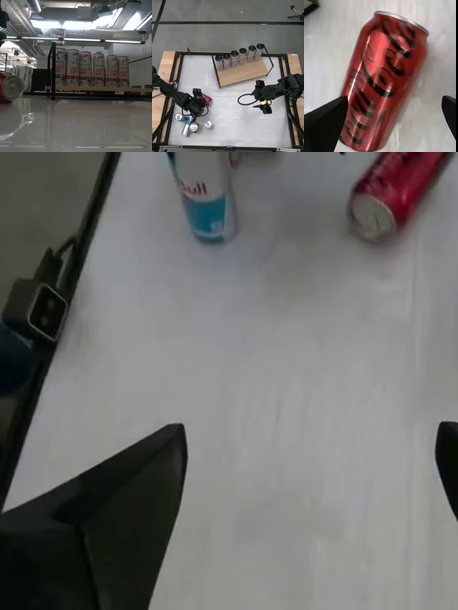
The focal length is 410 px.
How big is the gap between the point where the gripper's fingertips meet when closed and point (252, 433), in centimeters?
27.0

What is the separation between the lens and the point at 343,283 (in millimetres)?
409

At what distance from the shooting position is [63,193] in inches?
59.09

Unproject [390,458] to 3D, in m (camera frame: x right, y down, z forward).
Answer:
(0.143, 0.068, 0.353)

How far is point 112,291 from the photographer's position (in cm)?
43.9

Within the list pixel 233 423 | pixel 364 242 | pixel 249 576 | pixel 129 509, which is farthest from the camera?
pixel 364 242

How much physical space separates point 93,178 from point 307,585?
5.120 feet

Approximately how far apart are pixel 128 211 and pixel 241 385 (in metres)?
0.24

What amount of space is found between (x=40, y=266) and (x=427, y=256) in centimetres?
38.2

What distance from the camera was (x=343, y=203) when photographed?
0.44 meters

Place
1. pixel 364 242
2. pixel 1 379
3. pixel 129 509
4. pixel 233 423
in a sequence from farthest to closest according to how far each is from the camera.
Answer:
1. pixel 1 379
2. pixel 364 242
3. pixel 233 423
4. pixel 129 509

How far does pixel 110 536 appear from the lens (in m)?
0.07

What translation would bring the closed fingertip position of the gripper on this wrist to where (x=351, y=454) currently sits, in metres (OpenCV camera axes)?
(0.087, 0.046, 0.251)

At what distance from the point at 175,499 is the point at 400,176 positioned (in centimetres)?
39.3

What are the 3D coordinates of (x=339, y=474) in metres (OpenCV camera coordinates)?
(0.098, 0.082, 0.355)

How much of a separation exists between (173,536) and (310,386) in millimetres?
179

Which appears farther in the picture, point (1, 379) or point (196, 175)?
point (1, 379)

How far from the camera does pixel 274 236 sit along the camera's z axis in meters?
0.44

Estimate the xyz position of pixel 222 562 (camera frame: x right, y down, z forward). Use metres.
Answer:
(-0.005, 0.151, 0.347)

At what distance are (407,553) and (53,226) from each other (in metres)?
1.50

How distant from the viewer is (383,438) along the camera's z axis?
358mm

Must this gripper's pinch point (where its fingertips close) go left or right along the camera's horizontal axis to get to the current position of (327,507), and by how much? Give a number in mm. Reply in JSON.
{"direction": "right", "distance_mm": 63}

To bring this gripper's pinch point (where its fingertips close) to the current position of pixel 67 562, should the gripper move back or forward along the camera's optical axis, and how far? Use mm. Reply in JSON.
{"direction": "back", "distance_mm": 50}

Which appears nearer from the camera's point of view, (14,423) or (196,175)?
(196,175)

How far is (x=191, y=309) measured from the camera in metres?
0.42

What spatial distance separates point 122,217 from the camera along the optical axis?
466 mm

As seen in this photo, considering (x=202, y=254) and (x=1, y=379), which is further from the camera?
(x=1, y=379)
